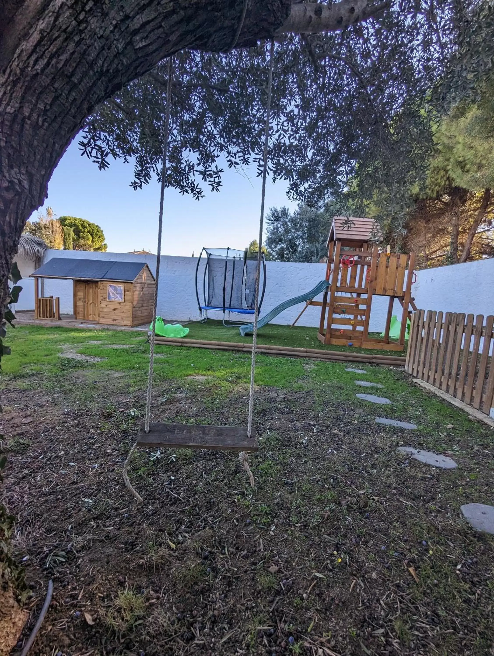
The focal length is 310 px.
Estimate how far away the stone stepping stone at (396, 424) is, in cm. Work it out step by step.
Edges: (375, 420), (417, 427)
Real size ≈ 38.2 cm
Size in pixels = √((417 - 375)² + (427 - 420)²) = 43 px
Distance = focal length × real size / size in pixels = 310 × 38.2 / 43 = 275.4 cm
